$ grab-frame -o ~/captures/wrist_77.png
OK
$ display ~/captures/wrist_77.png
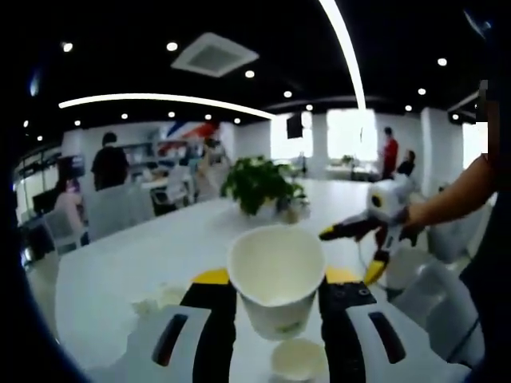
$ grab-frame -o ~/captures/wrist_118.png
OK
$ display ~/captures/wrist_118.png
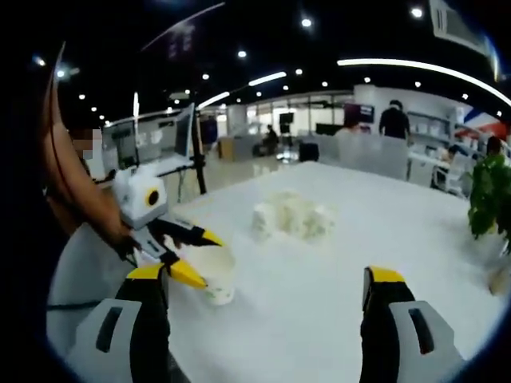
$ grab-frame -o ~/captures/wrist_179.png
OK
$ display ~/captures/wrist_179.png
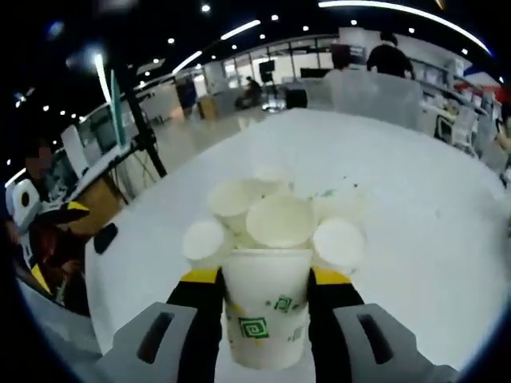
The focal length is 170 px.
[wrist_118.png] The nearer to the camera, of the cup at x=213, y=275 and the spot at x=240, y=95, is the cup at x=213, y=275.
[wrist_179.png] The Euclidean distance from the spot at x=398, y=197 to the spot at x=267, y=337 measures 33 centimetres.
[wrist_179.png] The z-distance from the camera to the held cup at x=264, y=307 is 9 centimetres.
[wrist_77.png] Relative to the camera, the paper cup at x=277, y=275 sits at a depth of 11 centimetres.
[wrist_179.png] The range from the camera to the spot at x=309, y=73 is 386 centimetres.
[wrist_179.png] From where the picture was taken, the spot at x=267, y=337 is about 8 centimetres away.
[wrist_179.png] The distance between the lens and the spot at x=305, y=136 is 54 centimetres.
